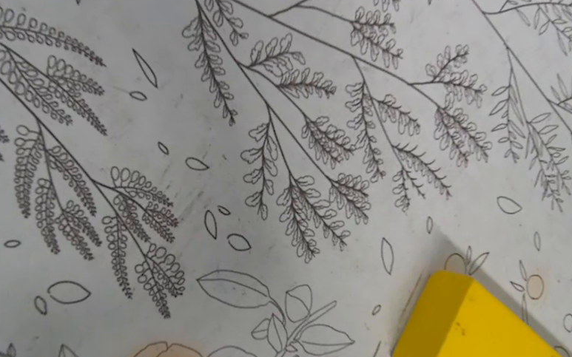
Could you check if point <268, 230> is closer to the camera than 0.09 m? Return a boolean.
false
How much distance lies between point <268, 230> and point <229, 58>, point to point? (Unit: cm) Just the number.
4.1
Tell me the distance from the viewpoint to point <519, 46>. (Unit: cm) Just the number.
17.3
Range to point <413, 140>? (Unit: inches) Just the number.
6.0
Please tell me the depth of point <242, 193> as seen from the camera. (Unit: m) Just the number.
0.125
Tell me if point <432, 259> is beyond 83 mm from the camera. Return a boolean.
true
